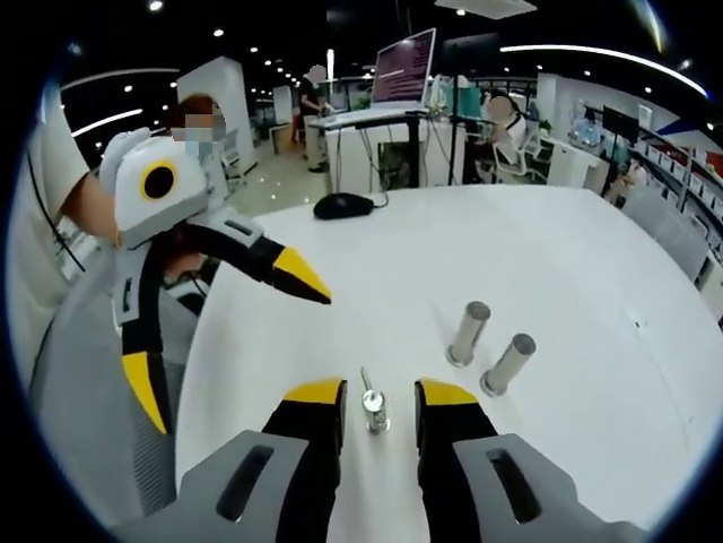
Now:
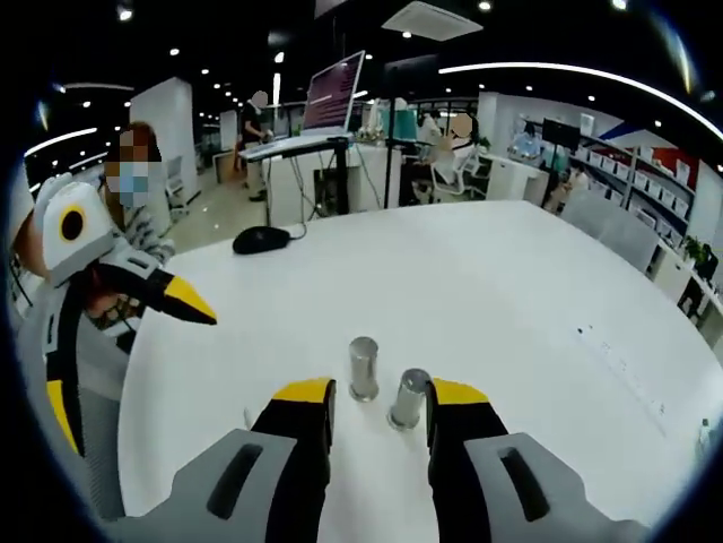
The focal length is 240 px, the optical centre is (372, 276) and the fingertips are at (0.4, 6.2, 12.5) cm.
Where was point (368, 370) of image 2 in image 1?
[476, 333]
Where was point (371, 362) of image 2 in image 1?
[481, 325]
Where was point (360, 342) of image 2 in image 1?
[473, 306]
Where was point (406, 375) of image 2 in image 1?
[515, 339]
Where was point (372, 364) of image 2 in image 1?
[481, 327]
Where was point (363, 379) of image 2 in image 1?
[467, 342]
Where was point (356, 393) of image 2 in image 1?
[453, 357]
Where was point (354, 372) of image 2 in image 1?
[460, 333]
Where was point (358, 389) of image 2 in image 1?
[455, 354]
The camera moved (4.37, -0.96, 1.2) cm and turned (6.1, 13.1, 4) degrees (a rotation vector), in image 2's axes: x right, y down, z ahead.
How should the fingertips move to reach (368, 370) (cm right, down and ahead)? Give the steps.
Same point in image 1: (476, 333)
Lens distortion: too large to triangulate
Depth by eye ≈ 16.0 cm
Right of the camera ≈ -0.3 cm
Down from the camera ≈ 6.7 cm
Offset = (right, down, depth) - fingertips = (-0.3, 6.7, 16.0) - (0.4, 6.2, 12.5) = (-0.7, 0.5, 3.5) cm
Would closing now pinch that exact spot? no
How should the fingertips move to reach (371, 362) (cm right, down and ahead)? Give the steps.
Same point in image 1: (481, 325)
Lens distortion: too large to triangulate
Depth by eye ≈ 15.5 cm
Right of the camera ≈ -0.1 cm
Down from the camera ≈ 5.9 cm
Offset = (right, down, depth) - fingertips = (-0.1, 5.9, 15.5) - (0.4, 6.2, 12.5) = (-0.5, -0.3, 3.0) cm
Would closing now pinch that exact spot? no
